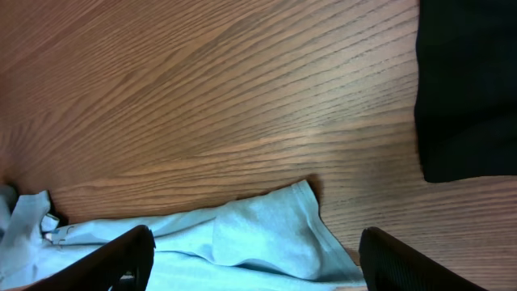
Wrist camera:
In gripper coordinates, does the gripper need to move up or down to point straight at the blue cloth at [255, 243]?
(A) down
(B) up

(A)

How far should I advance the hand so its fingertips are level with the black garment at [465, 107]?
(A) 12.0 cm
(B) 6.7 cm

(A)

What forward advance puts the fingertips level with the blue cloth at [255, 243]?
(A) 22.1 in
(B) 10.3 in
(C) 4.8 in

(C)

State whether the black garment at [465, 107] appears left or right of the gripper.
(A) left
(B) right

(B)

